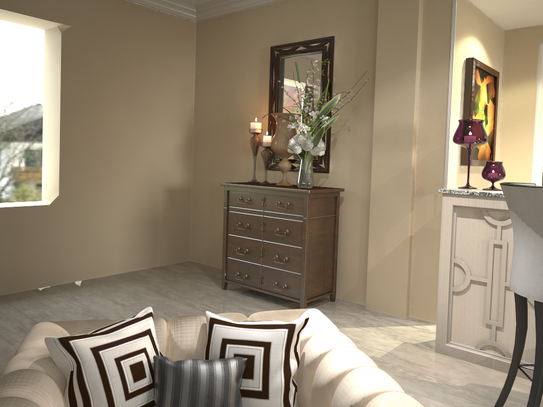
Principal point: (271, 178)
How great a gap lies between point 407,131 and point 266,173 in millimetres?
1111

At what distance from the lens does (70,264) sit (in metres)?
3.60

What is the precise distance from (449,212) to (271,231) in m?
1.24

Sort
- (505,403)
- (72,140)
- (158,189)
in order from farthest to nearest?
(158,189), (72,140), (505,403)

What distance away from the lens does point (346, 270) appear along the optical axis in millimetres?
3371

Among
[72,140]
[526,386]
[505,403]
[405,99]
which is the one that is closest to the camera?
[505,403]

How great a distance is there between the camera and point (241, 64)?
403 centimetres

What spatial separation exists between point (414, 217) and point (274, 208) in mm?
924

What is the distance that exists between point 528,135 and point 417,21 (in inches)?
54.1

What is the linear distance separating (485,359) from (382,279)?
88 centimetres

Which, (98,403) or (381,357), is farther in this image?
(381,357)

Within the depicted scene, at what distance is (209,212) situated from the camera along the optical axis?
4.31 metres

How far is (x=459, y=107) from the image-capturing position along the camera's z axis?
3004 mm

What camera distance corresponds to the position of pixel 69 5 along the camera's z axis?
349 centimetres

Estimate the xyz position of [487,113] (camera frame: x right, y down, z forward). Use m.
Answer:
(1.53, -0.46, 3.32)

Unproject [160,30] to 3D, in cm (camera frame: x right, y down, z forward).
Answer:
(-97, -130, 412)

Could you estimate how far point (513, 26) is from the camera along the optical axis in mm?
3576

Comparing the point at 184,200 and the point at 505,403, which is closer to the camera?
the point at 505,403

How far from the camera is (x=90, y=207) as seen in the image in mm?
3702

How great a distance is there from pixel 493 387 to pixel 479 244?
666mm

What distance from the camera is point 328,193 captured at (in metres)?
3.21

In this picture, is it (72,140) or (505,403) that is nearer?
(505,403)

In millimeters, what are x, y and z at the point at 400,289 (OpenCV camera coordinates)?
(833, 718, 3041)
